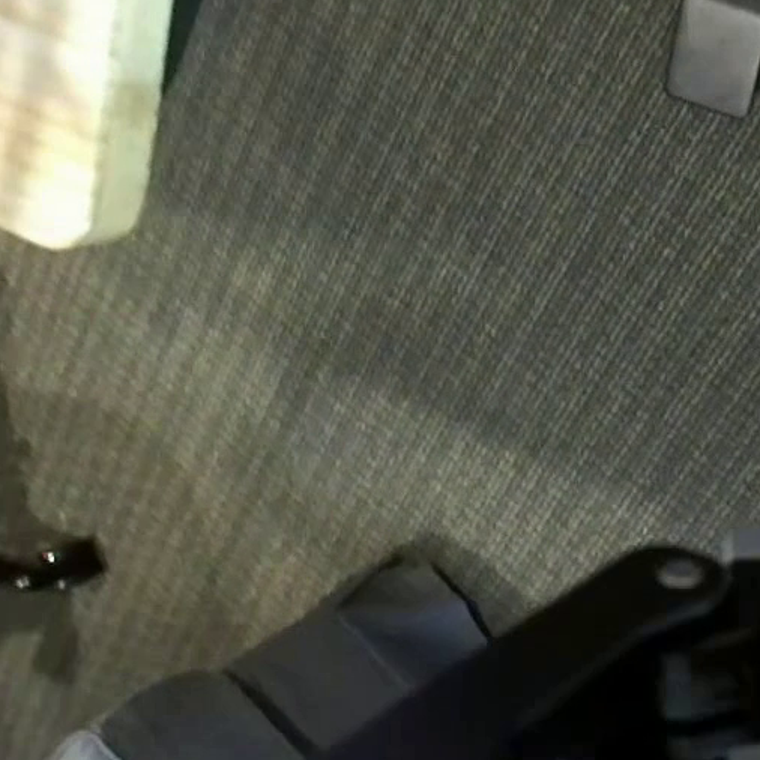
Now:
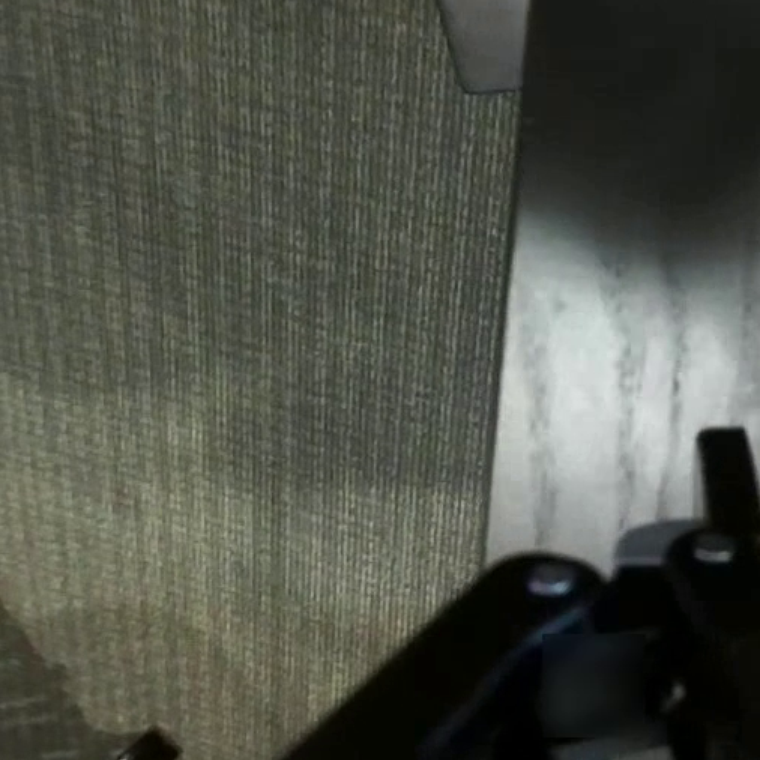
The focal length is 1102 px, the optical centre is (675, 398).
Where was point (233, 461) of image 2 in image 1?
[285, 324]
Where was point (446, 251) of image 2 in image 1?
[574, 219]
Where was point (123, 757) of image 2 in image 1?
[51, 553]
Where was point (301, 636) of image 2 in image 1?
[274, 508]
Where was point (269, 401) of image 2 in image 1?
[345, 284]
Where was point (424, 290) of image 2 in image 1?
[537, 245]
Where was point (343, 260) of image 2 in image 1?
[474, 187]
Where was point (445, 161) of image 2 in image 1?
[610, 140]
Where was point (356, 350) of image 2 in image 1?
[449, 272]
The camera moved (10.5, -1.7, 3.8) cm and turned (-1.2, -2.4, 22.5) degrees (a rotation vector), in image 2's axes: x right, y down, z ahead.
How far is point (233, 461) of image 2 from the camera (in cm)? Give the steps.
Same point in image 1: (285, 324)
Lens distortion: small
Without the rotation = (285, 324) rotated by (1.2, 2.4, -22.5) degrees = (332, 447)
Parallax in x = 332 - 233 = 99 px
Pixels from centre = 332 - 675 = -343 px
Depth = (focal length * move right - pixels from centre * move ahead) / parallax = (1102 * 10.5 - (-343) * 3.8) / 99 = (11571 - (-1303.4)) / 99 = 12874.4 / 99 = 130.0 cm
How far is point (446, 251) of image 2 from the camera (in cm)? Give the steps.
Same point in image 1: (574, 219)
Lens distortion: small
Without the rotation = (574, 219) rotated by (1.2, 2.4, -22.5) degrees = (554, 240)
Parallax in x = 554 - 446 = 108 px
Pixels from centre = 554 - 675 = -121 px
Depth = (focal length * move right - pixels from centre * move ahead) / parallax = (1102 * 10.5 - (-121) * 3.8) / 108 = (11571 - (-459.8)) / 108 = 12030.8 / 108 = 111.4 cm
